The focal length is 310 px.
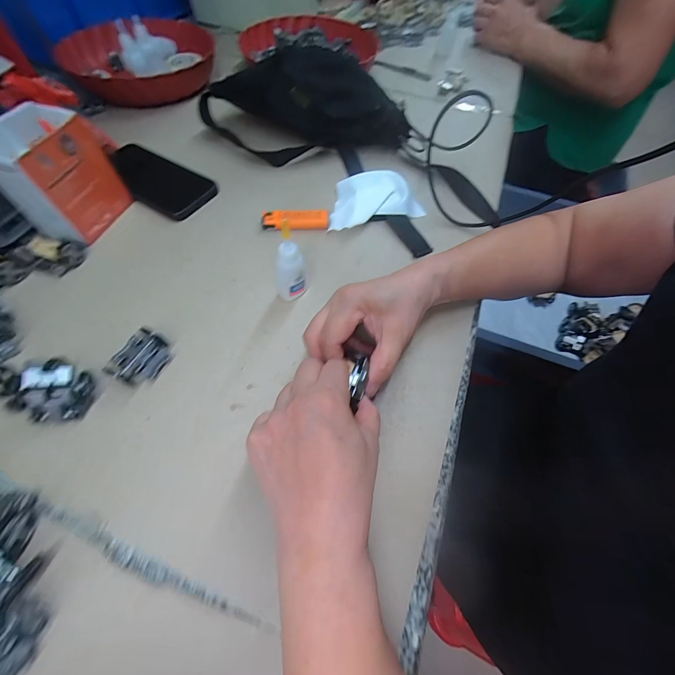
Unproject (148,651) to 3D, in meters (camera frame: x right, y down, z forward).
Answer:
(-0.115, 0.190, 0.185)

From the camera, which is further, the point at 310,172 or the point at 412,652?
the point at 310,172

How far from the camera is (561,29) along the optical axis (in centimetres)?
57.6

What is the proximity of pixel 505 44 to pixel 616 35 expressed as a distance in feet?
0.763

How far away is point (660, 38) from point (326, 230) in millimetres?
628

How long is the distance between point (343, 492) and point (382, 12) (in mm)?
998

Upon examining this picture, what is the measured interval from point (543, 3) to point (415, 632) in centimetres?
109.7

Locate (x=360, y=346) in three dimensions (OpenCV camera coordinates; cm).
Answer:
(2.2, 0.9, 28.5)

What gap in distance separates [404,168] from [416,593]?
1.580 ft

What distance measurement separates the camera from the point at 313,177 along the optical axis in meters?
0.447

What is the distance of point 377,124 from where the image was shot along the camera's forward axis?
0.426 meters

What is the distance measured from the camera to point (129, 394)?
26.1 cm

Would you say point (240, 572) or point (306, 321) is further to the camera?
point (306, 321)

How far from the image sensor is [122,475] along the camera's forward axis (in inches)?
9.24

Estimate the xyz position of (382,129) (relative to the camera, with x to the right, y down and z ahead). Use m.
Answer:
(0.063, -0.293, 0.430)

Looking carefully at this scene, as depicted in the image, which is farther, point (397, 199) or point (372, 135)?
point (372, 135)

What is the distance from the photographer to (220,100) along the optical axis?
44.4 centimetres

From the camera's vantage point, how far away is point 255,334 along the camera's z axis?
0.975 feet

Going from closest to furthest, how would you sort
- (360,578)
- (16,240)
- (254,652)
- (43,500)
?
(360,578) → (254,652) → (43,500) → (16,240)

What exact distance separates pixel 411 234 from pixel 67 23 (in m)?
0.777

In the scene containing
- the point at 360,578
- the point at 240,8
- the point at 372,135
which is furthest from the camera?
the point at 240,8

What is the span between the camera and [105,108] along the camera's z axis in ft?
1.628

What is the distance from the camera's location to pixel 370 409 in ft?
0.747
